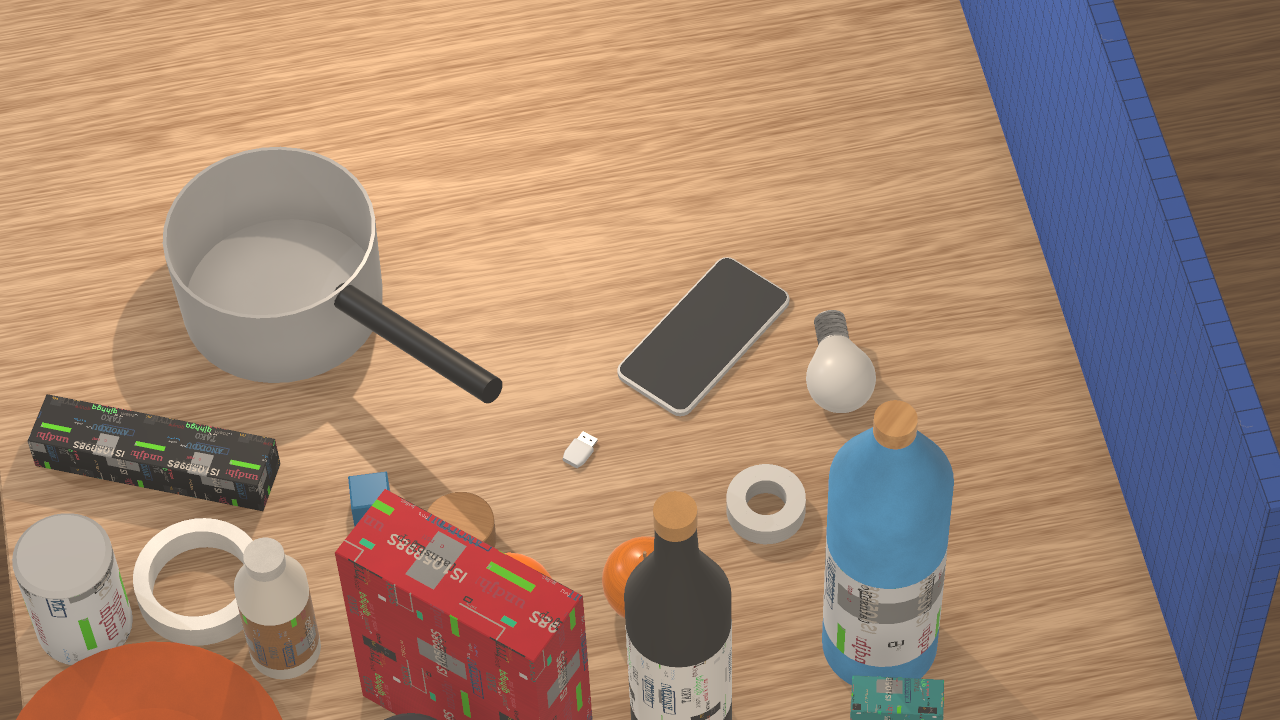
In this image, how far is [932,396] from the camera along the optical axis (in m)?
2.635

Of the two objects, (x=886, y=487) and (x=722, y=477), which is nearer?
(x=886, y=487)

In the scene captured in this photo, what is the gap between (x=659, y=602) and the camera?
2.287 meters

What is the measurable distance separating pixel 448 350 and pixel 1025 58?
52.8 centimetres

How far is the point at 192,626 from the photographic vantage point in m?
2.505

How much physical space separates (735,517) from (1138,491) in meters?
0.310

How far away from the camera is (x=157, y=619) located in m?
2.510

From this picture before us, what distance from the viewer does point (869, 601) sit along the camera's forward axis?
2.377m

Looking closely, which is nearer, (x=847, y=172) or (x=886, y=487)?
(x=886, y=487)

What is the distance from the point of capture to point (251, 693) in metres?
2.476

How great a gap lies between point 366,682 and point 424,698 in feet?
0.206

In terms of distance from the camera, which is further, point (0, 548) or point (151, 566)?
point (0, 548)

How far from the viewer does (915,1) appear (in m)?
2.867

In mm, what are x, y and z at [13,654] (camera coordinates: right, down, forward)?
(-687, 323, 3608)

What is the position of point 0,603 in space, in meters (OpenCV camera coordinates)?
(-0.708, 0.270, 3.645)

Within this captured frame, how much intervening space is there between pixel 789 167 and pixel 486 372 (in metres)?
0.393

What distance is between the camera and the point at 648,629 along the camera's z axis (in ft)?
7.558
